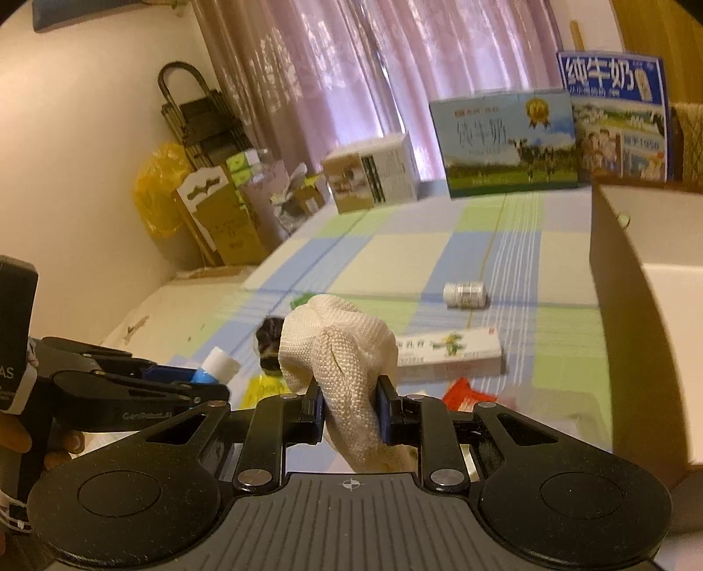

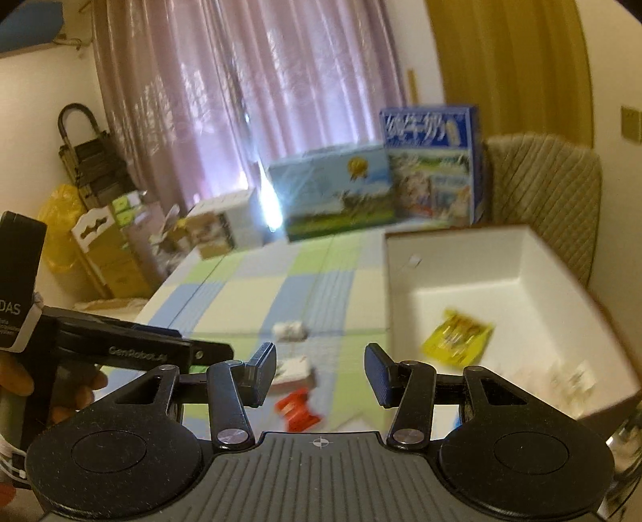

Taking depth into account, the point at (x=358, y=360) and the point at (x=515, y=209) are 0.6 m apart.
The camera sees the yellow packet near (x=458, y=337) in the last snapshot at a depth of 0.4 m.
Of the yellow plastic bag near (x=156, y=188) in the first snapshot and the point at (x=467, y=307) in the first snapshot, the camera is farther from the yellow plastic bag near (x=156, y=188) in the first snapshot.
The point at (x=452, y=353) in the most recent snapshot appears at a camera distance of 0.4 m.
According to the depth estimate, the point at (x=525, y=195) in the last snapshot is 0.6 m from the camera.
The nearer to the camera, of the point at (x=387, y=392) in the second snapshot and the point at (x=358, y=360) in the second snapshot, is the point at (x=387, y=392) in the second snapshot.
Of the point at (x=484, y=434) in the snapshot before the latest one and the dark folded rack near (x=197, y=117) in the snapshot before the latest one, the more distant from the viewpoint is the dark folded rack near (x=197, y=117) in the snapshot before the latest one.
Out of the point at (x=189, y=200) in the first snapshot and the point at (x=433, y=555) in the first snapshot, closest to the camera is the point at (x=433, y=555) in the first snapshot.
